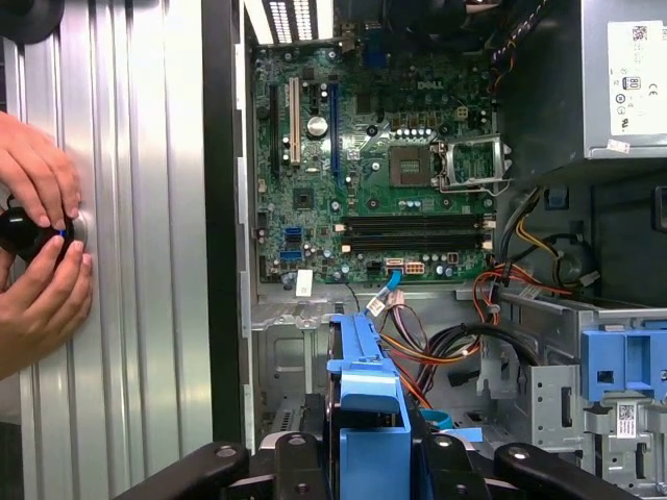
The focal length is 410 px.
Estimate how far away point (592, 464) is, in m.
0.285
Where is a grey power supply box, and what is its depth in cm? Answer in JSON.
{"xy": [582, 96], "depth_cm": 28.3}
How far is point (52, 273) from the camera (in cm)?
40.3
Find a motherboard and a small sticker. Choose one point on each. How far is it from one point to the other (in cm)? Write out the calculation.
Motherboard: pixel (380, 169), depth ~ 42.3 cm
Small sticker: pixel (626, 411), depth ~ 27.9 cm
Difference in the image plane ~ 24.8 cm
Depth difference = 42.3 - 27.9 = 14.4 cm
Distance = sqrt(difference in the image plane**2 + depth difference**2) = sqrt(24.8**2 + 14.4**2) = 28.7 cm
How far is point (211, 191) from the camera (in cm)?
26.9
